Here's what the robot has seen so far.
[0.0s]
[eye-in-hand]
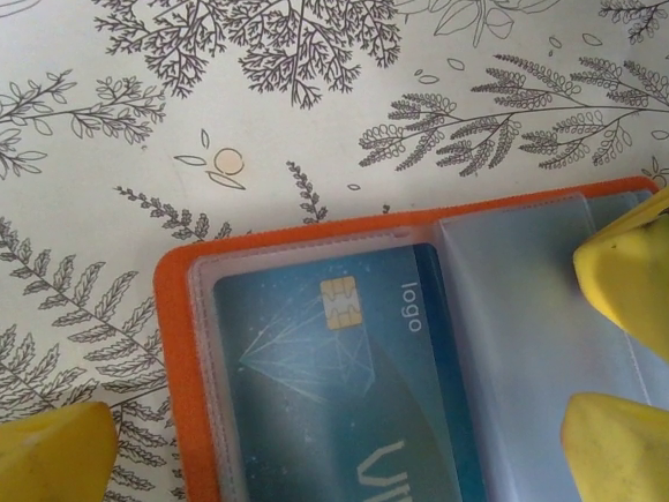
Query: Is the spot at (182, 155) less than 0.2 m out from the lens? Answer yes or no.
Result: yes
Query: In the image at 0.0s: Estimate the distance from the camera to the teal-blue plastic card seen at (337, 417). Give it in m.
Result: 0.099
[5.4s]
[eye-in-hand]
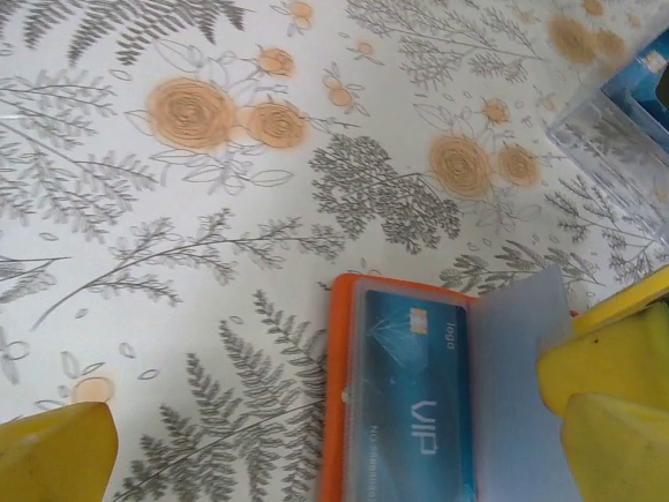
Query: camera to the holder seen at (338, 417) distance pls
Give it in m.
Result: 0.177
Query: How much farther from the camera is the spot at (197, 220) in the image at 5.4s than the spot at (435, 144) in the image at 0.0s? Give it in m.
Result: 0.067
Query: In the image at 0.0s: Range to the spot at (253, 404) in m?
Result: 0.096
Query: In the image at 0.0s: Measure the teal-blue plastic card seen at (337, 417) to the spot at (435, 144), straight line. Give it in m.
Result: 0.078
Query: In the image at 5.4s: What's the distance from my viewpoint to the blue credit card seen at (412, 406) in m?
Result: 0.182
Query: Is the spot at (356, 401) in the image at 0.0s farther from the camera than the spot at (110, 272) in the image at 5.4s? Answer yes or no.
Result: no
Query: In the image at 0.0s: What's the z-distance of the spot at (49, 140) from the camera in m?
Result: 0.109
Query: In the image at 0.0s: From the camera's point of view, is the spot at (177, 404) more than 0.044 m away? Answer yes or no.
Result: yes
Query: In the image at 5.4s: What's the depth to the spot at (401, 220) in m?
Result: 0.231
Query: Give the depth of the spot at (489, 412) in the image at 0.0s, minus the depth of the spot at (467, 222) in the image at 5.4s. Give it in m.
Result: -0.136
